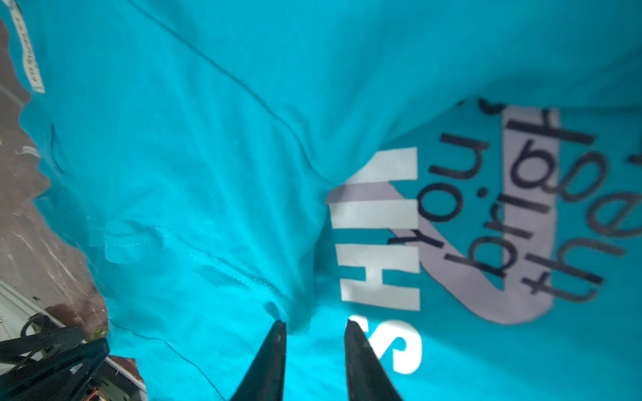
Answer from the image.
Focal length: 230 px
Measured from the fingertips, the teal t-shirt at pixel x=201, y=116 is 3.6 in away.
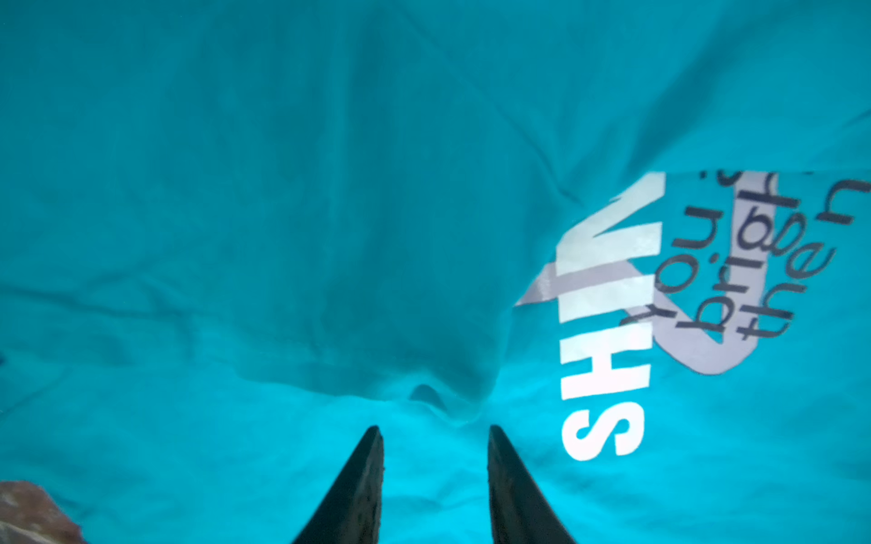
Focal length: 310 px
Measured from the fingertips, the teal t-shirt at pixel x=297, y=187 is 3.3 in away.
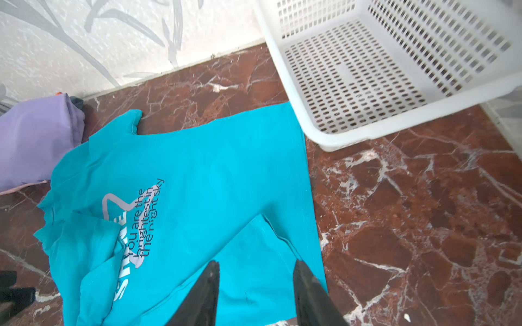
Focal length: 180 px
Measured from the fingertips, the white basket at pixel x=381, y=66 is 16.2 in away.
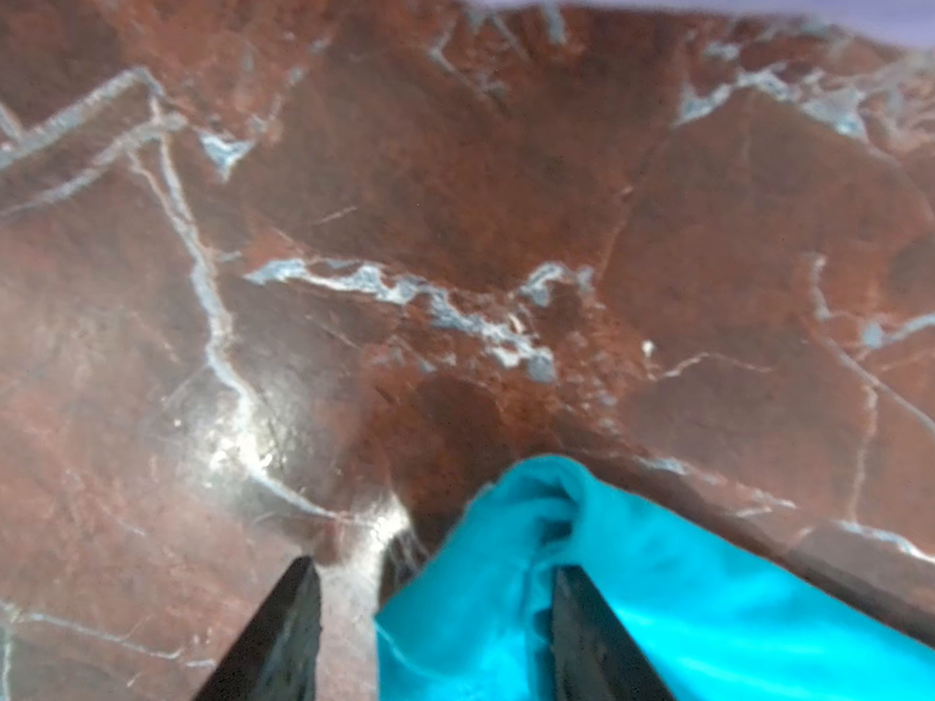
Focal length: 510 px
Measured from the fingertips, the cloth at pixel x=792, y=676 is 2.8 in away.
